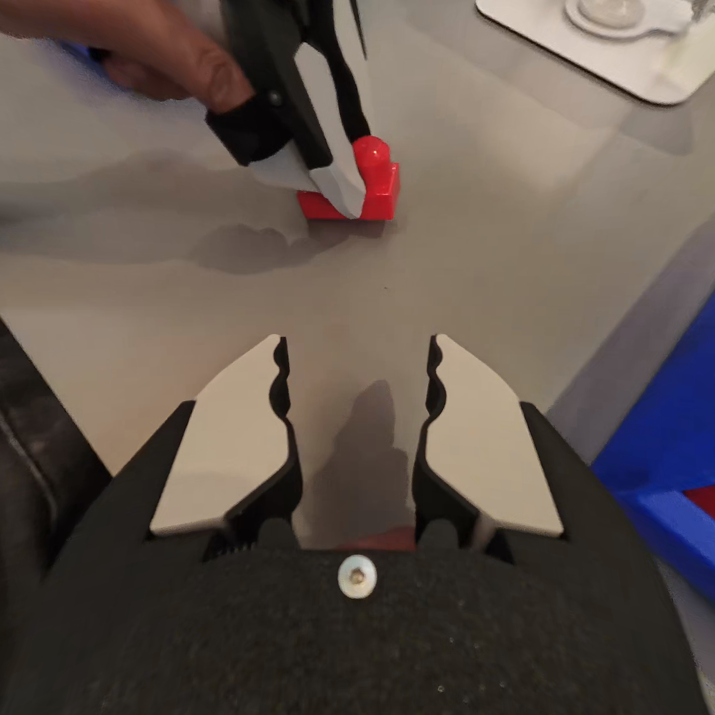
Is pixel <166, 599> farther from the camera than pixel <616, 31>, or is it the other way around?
pixel <616, 31>
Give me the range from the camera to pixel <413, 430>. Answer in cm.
17.5 centimetres
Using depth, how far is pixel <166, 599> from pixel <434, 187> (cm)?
26.8 centimetres
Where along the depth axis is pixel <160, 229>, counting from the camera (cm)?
22.2 centimetres
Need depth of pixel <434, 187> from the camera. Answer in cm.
23.9 centimetres
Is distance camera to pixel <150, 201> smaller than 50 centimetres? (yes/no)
yes
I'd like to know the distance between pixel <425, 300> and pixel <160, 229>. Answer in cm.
19.1 centimetres
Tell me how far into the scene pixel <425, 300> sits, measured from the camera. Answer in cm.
20.5 centimetres
